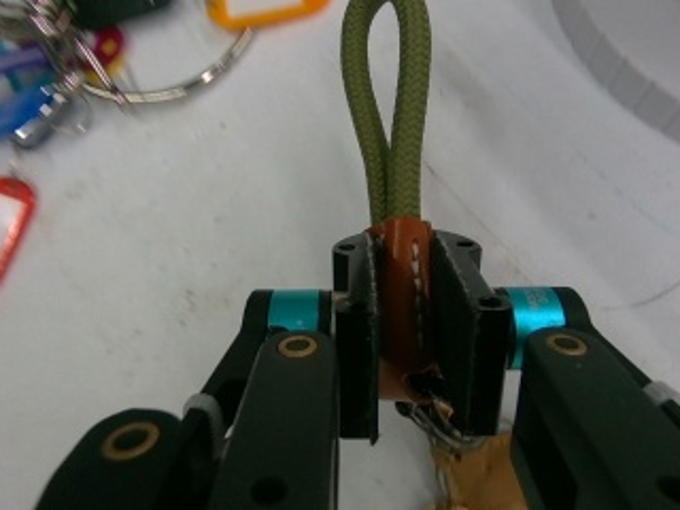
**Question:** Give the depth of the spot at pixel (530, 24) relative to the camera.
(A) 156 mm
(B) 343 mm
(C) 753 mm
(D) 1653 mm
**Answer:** (A)

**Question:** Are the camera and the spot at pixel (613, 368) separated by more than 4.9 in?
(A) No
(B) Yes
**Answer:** (A)

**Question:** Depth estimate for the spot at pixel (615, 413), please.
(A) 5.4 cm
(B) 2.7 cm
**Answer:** (A)

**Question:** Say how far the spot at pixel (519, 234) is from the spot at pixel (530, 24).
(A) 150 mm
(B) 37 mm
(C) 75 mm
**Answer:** (C)

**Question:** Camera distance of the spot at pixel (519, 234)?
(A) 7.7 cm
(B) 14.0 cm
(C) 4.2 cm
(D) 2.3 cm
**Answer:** (B)

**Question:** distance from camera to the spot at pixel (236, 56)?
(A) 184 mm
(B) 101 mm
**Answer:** (A)

